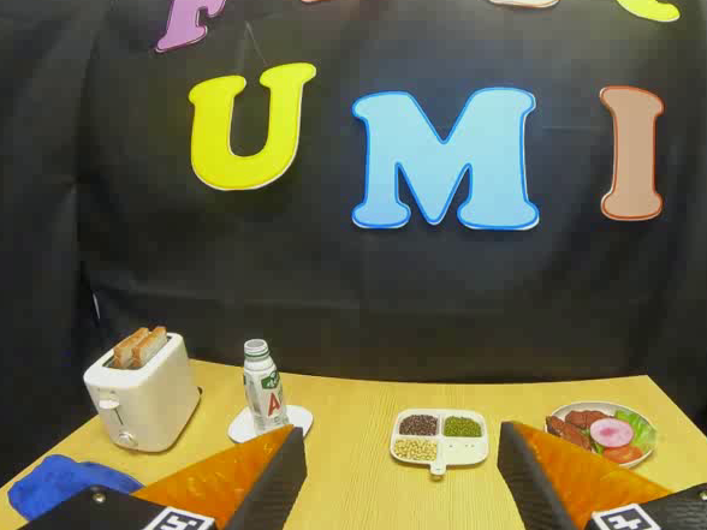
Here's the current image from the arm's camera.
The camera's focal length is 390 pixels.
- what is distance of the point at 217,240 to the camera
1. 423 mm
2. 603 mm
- 2. 603 mm
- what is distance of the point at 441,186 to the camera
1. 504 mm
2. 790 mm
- 1. 504 mm
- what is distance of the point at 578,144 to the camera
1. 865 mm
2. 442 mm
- 2. 442 mm
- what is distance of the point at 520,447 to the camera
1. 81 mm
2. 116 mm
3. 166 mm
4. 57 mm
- 2. 116 mm
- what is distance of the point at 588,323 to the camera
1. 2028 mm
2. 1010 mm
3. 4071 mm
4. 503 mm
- 4. 503 mm
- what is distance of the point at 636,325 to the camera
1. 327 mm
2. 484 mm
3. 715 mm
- 2. 484 mm
